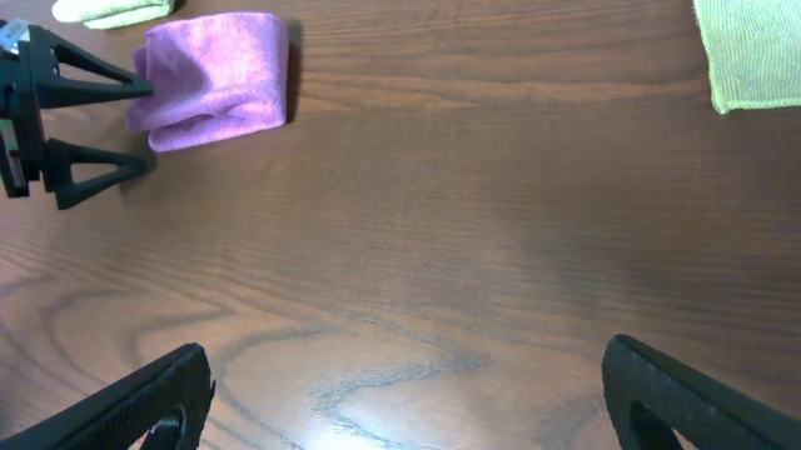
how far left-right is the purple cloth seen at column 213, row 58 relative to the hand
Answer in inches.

left by 6.6

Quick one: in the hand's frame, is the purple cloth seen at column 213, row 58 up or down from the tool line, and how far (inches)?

up by 2.2

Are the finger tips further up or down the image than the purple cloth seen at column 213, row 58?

down

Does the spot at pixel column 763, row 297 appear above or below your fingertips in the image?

above

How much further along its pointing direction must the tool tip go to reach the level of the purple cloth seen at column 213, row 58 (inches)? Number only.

12.5

